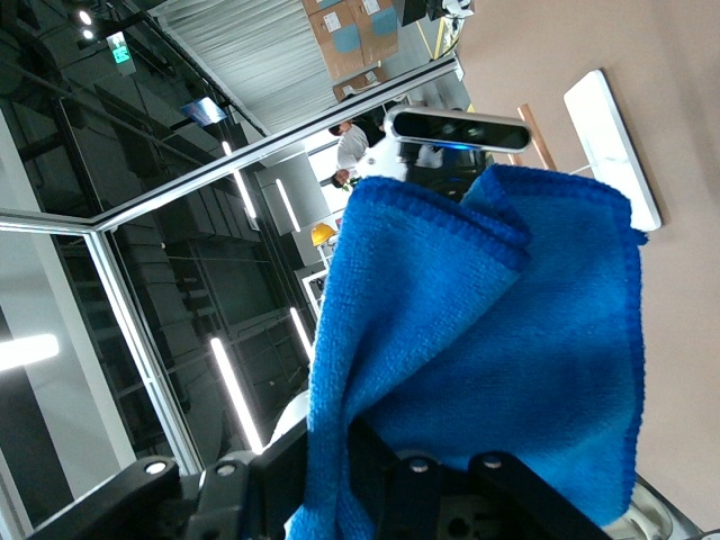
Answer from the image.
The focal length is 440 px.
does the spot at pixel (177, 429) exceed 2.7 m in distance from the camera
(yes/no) no
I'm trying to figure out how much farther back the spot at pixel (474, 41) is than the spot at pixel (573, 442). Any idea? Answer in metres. roughly 0.867 m
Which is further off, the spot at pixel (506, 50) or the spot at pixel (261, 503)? the spot at pixel (506, 50)
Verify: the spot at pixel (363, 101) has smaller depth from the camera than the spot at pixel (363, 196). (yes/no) no
